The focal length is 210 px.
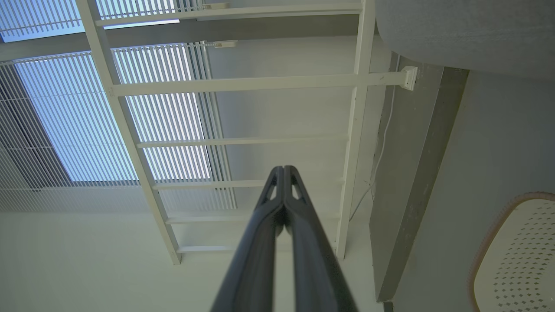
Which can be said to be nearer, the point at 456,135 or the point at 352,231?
the point at 456,135

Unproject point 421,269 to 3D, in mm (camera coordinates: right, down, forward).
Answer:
(532, 419, 767)

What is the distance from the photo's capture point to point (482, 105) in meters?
0.497

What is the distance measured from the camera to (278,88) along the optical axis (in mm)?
684

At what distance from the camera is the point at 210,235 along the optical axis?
1075 mm

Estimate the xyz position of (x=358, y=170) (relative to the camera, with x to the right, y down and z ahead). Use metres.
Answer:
(0.414, 0.075, 1.078)

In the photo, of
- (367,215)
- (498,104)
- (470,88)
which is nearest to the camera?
(498,104)

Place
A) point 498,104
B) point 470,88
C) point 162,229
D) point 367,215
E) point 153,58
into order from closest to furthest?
1. point 498,104
2. point 470,88
3. point 153,58
4. point 162,229
5. point 367,215

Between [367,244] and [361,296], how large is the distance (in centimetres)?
23.8

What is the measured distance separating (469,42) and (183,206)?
45.07 inches

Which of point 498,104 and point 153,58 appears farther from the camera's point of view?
point 153,58

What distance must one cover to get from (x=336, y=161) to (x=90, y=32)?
3.502ft

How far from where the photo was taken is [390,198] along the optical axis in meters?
0.837

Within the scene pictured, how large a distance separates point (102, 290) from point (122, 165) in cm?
63.0

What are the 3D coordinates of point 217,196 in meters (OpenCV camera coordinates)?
(-0.293, 0.200, 1.055)

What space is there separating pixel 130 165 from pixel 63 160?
37.6cm

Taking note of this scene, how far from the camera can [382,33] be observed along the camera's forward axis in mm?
355

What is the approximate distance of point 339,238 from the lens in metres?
0.980

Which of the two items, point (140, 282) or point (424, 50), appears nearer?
point (424, 50)

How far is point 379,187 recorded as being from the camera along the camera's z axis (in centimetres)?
94.1

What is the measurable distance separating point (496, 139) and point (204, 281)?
1.212 m

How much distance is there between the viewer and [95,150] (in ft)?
3.505

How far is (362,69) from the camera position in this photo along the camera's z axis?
650mm
